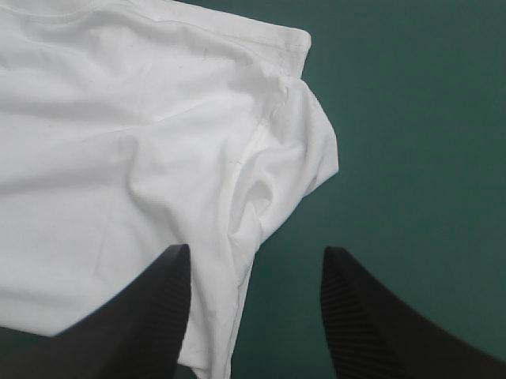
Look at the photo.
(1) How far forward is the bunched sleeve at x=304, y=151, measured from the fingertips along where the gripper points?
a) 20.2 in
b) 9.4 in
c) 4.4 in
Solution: b
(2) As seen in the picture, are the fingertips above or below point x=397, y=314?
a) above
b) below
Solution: a
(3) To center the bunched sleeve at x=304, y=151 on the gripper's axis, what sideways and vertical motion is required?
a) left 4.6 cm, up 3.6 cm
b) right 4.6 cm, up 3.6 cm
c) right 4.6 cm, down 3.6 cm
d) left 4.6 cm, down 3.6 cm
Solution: c
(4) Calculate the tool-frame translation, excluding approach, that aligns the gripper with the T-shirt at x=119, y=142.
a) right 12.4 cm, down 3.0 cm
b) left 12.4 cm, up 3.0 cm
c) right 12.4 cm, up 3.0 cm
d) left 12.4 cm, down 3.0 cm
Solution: d
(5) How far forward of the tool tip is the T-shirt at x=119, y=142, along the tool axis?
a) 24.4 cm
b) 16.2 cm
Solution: a
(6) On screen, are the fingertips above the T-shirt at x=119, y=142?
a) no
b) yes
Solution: a
